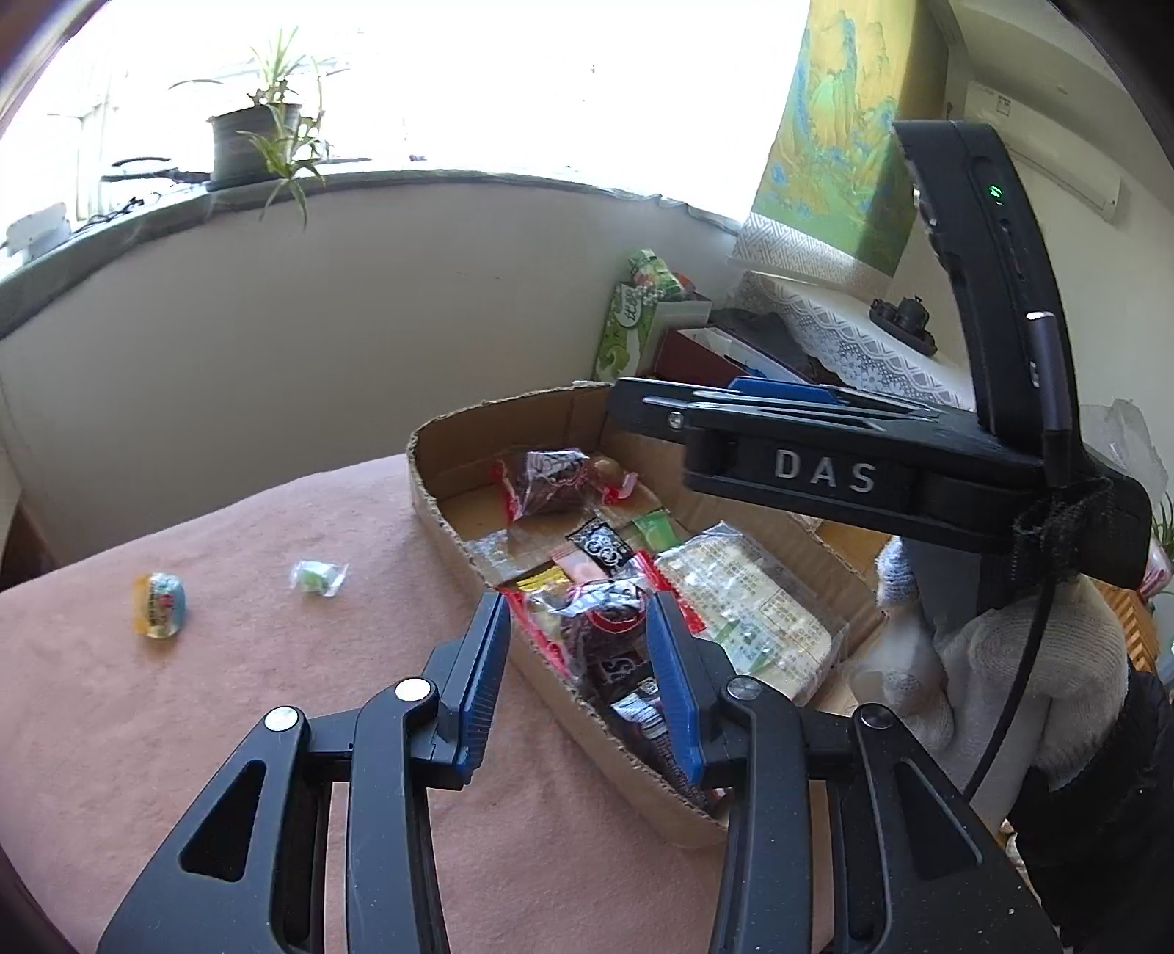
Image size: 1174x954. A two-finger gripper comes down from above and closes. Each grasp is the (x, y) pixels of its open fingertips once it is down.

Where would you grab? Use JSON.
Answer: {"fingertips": [[316, 545], [338, 626]]}

